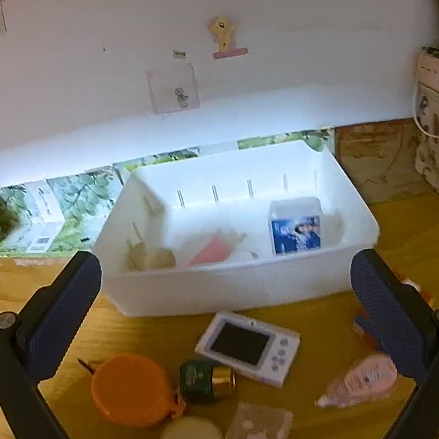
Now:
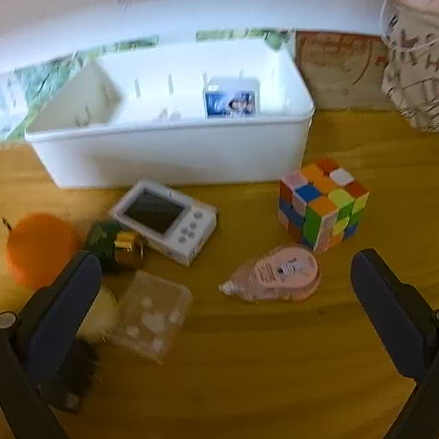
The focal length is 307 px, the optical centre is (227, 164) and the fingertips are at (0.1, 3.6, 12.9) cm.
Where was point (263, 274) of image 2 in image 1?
[352, 385]
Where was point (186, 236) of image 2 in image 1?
[277, 363]
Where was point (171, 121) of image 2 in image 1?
[249, 260]
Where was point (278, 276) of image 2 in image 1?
[365, 384]
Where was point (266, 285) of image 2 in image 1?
[356, 394]
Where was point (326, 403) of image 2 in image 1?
out of view
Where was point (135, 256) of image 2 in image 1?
[229, 387]
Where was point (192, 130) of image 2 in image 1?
[267, 266]
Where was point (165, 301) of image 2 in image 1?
[267, 423]
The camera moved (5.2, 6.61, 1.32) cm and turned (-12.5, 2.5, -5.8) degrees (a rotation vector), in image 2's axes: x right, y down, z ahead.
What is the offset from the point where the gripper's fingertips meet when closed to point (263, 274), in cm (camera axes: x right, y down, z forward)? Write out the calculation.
In image 1: (352, 385)
Lens distortion: too large to triangulate
Depth ≈ 22.2 cm
Right of the camera ≈ 2.7 cm
Down from the camera ≈ 8.3 cm
From the fingertips = (right, down, depth) - fingertips = (2.7, 8.3, 22.2) - (0.1, 3.6, 12.9) = (2.6, 4.7, 9.3) cm
Between the fingers? no
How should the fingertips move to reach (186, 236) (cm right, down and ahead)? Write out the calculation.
In image 1: (277, 363)
Lens distortion: too large to triangulate
Depth ≈ 24.8 cm
Right of the camera = (x - centre x) * depth / focal length = (186 - 227) * 24.8 / 307 = -3.3 cm
Down from the camera = (y - centre y) * depth / focal length = (236 - 164) * 24.8 / 307 = 5.8 cm
From the fingertips = (right, down, depth) - fingertips = (-3.3, 5.8, 24.8) - (0.1, 3.6, 12.9) = (-3.4, 2.2, 11.9) cm
Between the fingers? no
